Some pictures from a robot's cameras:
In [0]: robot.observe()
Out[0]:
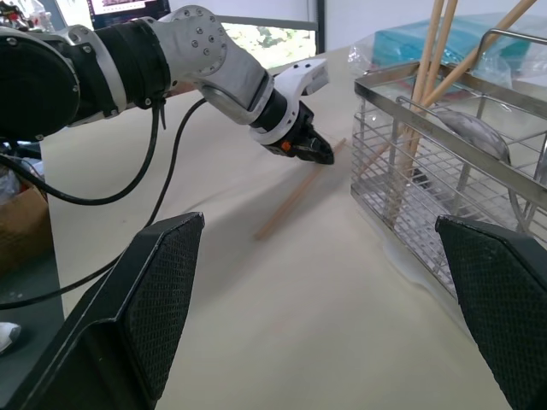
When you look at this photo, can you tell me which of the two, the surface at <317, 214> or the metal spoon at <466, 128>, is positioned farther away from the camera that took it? surface at <317, 214>
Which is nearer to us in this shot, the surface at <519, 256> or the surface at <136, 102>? surface at <519, 256>
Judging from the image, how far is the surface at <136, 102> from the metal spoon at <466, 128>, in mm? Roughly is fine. 233
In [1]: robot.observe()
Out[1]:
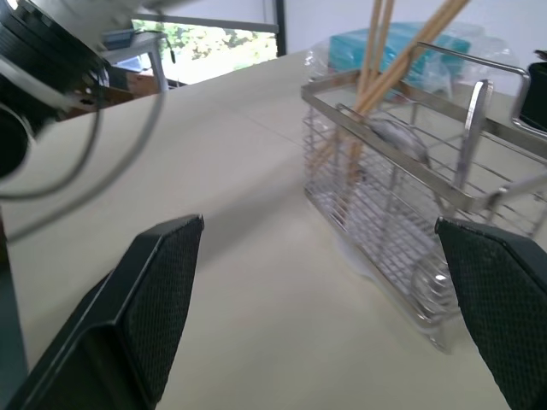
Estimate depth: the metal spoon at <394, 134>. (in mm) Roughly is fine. 226
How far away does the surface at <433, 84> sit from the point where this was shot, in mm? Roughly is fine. 552
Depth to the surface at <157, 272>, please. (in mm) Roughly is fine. 69
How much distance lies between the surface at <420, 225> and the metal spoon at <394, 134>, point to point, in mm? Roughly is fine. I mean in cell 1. 95
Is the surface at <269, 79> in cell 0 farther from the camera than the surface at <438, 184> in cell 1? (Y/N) Y.
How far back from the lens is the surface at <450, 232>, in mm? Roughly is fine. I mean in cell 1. 94
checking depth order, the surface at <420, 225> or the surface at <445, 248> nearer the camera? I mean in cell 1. surface at <445, 248>
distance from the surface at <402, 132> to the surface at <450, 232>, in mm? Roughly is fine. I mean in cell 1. 147
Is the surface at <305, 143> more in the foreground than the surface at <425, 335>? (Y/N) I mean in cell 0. N.
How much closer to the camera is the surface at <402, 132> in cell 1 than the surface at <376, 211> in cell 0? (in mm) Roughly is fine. 117
